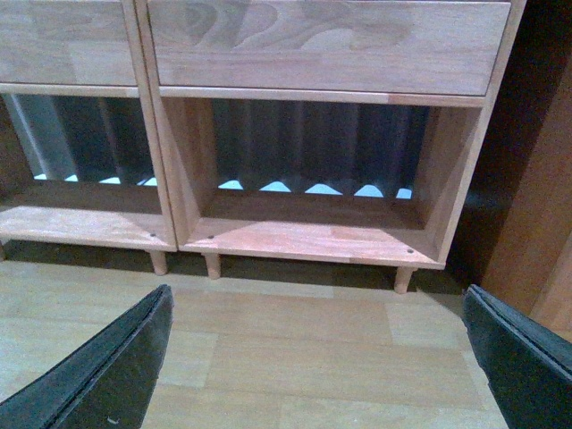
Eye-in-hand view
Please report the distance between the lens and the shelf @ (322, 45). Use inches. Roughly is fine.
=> 22 in
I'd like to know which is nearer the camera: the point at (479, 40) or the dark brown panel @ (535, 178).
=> the point at (479, 40)
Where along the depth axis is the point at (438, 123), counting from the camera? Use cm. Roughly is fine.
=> 78 cm
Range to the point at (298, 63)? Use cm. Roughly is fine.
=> 58 cm
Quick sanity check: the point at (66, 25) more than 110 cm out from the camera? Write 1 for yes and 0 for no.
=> 0
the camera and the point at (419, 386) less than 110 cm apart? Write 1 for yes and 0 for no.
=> 1
